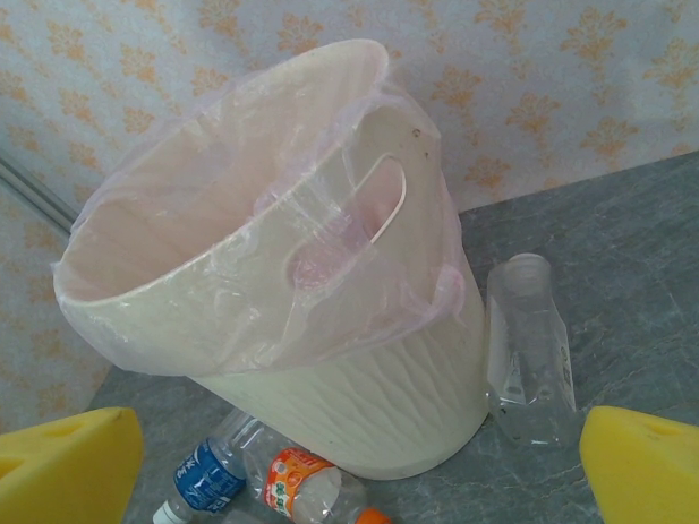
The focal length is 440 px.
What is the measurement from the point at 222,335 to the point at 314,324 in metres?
0.047

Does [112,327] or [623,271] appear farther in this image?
[623,271]

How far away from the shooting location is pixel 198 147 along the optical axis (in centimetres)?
41.3

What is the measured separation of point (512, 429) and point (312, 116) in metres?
0.316

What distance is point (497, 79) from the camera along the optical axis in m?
0.490

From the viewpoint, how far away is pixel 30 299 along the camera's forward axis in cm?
74.8

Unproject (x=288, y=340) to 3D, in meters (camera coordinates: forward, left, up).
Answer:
(0.227, 0.031, -0.040)

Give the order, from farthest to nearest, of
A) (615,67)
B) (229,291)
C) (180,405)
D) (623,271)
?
(180,405) > (615,67) > (623,271) > (229,291)

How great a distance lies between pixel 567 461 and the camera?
339 millimetres

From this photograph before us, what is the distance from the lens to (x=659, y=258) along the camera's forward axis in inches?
16.28

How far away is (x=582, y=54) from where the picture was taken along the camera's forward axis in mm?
453

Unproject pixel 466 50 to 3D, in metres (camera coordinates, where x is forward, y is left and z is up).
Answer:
(0.475, -0.127, 0.230)

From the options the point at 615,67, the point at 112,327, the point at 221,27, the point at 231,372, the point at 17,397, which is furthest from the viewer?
the point at 17,397

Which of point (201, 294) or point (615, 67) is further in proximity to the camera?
point (615, 67)

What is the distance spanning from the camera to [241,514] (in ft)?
1.276

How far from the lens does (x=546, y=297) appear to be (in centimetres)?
37.9

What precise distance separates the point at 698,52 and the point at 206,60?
0.539 m

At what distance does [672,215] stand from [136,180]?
512mm

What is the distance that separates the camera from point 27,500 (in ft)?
0.212

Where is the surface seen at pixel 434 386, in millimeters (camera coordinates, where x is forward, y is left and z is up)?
(320, -62, -91)

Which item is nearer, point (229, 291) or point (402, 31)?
point (229, 291)

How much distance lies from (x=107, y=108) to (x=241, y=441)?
500 mm

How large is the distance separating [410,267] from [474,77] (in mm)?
341
